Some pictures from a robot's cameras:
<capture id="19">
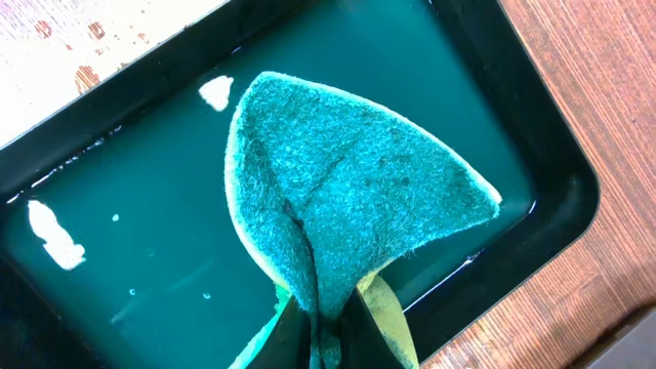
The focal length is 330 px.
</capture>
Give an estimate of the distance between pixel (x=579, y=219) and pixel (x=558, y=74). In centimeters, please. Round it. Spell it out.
ten centimetres
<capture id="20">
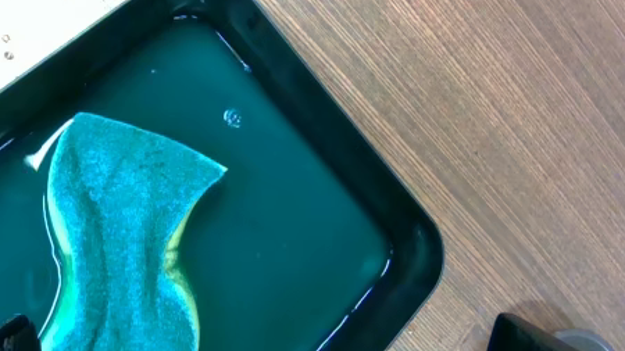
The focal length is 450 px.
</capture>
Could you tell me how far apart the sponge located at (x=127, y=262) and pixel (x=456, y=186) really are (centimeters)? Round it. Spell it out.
twenty centimetres
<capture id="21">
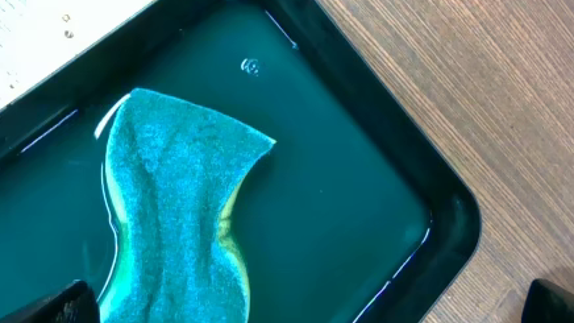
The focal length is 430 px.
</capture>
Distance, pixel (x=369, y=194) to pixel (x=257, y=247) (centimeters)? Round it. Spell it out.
seven centimetres
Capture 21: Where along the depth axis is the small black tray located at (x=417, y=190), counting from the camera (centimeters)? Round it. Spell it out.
twenty-four centimetres
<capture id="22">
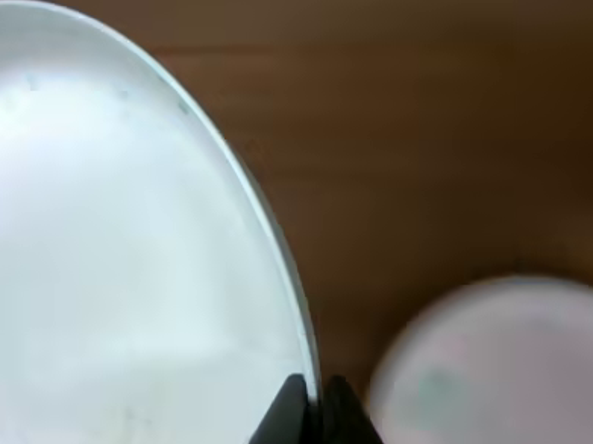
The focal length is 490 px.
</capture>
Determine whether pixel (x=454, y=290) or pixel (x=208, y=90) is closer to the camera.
pixel (x=454, y=290)
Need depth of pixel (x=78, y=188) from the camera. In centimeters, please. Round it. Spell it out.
twelve centimetres
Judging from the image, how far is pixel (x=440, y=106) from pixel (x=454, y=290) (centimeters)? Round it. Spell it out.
thirteen centimetres
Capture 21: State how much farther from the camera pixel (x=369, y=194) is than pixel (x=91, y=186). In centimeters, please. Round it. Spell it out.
four centimetres
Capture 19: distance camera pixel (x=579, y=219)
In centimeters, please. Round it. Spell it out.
seventeen centimetres
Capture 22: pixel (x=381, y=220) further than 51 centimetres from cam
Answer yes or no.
no
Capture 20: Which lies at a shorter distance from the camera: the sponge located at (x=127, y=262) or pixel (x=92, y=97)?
the sponge located at (x=127, y=262)
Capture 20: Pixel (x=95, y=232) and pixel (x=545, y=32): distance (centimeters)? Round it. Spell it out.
thirty-two centimetres
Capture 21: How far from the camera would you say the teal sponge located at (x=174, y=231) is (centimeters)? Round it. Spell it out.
eighteen centimetres
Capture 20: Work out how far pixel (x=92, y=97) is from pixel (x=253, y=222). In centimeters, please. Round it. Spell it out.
ten centimetres
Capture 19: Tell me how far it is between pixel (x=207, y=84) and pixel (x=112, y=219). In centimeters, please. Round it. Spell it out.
nine centimetres
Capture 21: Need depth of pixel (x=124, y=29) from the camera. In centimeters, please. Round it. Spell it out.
eighteen centimetres
